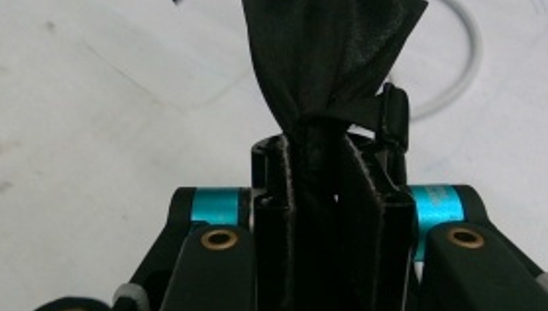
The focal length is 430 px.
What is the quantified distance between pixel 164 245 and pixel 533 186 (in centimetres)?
19.5

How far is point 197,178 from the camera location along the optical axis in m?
0.236

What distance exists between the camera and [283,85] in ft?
0.375

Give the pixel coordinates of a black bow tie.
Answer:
[327, 46]

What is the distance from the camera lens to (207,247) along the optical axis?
0.068m

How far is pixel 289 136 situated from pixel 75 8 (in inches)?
11.98

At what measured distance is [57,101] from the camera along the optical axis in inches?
11.15

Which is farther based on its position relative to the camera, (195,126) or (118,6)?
(118,6)

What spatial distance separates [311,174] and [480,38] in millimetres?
206

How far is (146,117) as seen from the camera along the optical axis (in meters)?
0.265

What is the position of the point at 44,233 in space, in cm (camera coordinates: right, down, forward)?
(-12.4, 4.2, 22.9)

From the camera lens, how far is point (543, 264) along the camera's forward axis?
187 mm

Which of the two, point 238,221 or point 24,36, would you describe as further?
point 24,36

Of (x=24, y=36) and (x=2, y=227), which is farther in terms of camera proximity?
(x=24, y=36)

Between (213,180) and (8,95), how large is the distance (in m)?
0.171

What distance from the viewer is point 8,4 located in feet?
1.166

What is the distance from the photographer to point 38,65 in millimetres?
306

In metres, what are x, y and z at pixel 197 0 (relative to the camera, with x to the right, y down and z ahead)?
(-0.058, -0.117, 0.323)
